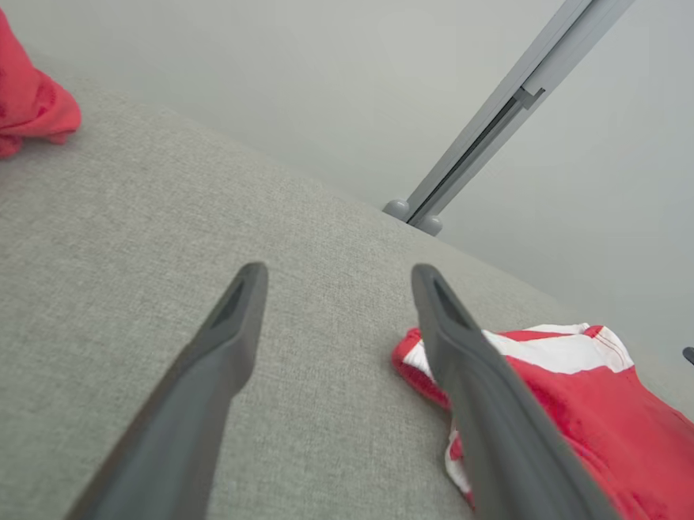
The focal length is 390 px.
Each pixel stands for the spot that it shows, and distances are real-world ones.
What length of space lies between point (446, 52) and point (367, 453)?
1.691 ft

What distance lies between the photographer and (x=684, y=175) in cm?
61.6

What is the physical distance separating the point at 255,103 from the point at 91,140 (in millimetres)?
368

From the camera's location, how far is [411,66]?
52.8cm

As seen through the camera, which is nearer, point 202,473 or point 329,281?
point 202,473

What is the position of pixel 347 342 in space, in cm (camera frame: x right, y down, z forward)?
(0.1, 4.8, 22.6)

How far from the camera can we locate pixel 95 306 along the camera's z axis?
171 millimetres

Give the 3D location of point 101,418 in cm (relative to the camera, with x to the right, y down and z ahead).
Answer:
(-9.2, 6.0, 14.6)

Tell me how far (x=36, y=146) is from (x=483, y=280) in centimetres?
35.4

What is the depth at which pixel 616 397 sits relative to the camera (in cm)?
30.3

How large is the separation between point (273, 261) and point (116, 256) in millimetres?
85

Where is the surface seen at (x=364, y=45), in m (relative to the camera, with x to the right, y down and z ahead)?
(0.024, -0.292, 0.513)

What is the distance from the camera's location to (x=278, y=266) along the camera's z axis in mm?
241

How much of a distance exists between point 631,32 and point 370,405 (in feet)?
1.972

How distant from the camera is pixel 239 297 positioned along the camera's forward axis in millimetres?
92

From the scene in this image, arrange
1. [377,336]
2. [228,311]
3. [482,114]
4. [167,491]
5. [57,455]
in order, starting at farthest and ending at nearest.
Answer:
[482,114], [377,336], [57,455], [228,311], [167,491]

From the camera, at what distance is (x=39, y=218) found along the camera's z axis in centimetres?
18.7

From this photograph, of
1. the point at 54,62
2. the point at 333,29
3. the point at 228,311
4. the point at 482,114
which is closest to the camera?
the point at 228,311

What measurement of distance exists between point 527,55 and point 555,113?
10.3 cm

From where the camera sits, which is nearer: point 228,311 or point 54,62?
point 228,311

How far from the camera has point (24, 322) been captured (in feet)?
0.505

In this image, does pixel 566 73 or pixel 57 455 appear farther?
pixel 566 73

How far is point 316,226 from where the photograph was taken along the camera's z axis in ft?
0.952
